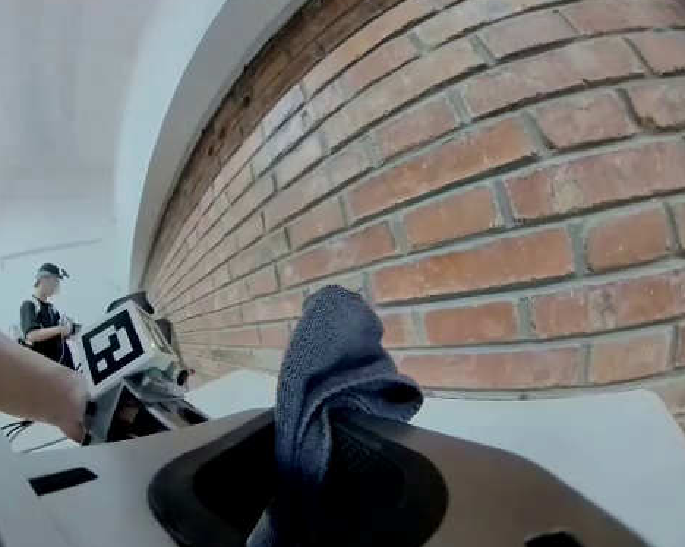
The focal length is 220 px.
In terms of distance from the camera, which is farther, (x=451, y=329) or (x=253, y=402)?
(x=253, y=402)

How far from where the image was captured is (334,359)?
3.60 inches

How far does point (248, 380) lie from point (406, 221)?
18.76 inches

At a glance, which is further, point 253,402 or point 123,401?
point 253,402

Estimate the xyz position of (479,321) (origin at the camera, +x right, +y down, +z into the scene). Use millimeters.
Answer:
(156, 50, 233)

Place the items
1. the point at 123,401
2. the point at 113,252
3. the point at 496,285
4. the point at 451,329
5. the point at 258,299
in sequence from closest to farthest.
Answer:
1. the point at 123,401
2. the point at 496,285
3. the point at 451,329
4. the point at 258,299
5. the point at 113,252

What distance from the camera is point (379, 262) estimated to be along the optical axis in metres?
0.297

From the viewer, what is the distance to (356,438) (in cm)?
6.9

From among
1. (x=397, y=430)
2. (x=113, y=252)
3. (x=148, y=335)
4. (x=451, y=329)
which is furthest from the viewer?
(x=113, y=252)

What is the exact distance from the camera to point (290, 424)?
0.073m

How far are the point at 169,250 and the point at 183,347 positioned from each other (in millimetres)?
520

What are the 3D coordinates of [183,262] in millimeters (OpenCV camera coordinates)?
(-633, -58, 750)

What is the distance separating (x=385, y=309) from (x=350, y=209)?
14.6 cm

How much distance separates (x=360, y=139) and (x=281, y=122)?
0.181 m

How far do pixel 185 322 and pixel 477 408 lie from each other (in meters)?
1.086

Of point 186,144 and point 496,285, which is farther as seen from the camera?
point 186,144

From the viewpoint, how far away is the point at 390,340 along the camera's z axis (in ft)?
0.977

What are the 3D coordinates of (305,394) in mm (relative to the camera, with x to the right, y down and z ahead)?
(-14, 50, 82)

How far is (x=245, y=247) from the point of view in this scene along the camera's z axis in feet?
1.548

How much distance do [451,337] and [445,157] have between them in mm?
206

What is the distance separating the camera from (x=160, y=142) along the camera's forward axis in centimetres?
43.7

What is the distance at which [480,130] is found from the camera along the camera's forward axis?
209 millimetres

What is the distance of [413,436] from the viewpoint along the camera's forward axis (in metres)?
0.067
